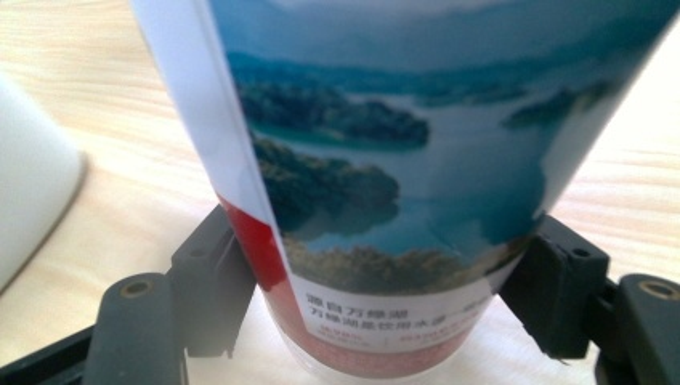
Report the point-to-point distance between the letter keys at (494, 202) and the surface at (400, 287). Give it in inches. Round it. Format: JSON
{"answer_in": null}
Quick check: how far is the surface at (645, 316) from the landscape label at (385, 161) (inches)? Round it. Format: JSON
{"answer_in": 2}
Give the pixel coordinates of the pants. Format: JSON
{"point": null}
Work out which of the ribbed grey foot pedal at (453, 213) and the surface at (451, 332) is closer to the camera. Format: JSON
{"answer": null}
